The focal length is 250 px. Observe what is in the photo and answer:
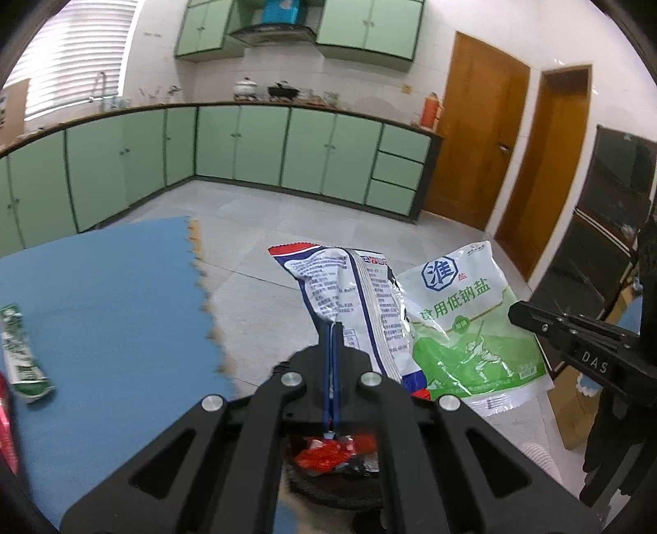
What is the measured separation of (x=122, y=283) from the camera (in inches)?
8.68

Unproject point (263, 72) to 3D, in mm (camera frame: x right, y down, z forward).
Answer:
(-693, -2010, 1938)

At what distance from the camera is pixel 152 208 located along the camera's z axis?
1506mm

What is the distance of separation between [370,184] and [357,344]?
6.348 feet

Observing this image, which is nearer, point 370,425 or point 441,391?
point 370,425

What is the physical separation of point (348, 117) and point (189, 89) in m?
1.993

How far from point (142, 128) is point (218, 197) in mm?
868

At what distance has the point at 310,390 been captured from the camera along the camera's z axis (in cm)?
7.7

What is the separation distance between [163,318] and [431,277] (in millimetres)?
248

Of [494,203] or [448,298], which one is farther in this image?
[494,203]

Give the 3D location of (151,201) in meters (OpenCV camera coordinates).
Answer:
(-1.446, -0.546, 1.601)

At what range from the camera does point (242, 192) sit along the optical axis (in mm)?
1967

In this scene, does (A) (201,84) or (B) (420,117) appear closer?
(B) (420,117)

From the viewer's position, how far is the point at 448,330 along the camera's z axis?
0.174 metres

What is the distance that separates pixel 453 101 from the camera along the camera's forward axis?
180.7 cm

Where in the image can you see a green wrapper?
[21, 353]

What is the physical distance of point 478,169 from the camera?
210.0cm

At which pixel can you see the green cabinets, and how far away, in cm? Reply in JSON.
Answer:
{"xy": [263, 144], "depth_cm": 186.2}

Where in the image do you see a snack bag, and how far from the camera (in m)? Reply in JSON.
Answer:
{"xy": [349, 296], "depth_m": 0.132}

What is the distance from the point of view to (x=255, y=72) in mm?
1936
